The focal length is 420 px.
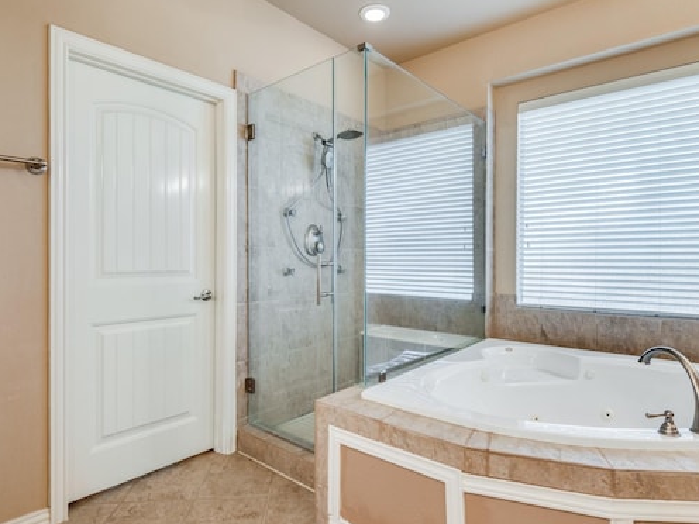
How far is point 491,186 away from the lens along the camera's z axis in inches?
110

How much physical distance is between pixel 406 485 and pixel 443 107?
2119 mm

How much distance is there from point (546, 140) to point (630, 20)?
0.71 m

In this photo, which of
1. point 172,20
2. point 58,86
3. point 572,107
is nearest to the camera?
point 58,86

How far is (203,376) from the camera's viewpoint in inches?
92.0

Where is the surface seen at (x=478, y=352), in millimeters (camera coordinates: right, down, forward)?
(738, 519, 2376)

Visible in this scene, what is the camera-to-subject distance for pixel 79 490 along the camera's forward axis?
1.88m

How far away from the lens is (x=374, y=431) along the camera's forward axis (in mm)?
1480

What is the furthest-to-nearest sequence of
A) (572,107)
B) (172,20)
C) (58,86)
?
(572,107) > (172,20) > (58,86)

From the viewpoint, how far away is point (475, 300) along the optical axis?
9.04ft

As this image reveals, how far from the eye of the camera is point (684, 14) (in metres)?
2.07

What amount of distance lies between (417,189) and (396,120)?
0.40 m

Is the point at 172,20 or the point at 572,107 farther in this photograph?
the point at 572,107

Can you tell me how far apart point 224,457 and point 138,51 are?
2115 mm

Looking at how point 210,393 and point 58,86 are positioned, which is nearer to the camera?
point 58,86

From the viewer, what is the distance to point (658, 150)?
87.0 inches

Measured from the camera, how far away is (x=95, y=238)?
6.23 ft

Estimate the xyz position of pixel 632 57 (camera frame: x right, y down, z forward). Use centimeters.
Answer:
(158, -114, 231)

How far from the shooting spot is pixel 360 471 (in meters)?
1.53

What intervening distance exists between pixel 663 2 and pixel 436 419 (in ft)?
7.87

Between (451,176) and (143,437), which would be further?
(451,176)

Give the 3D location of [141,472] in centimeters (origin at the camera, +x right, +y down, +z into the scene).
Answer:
(-103, 104, 210)

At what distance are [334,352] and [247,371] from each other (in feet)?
1.82
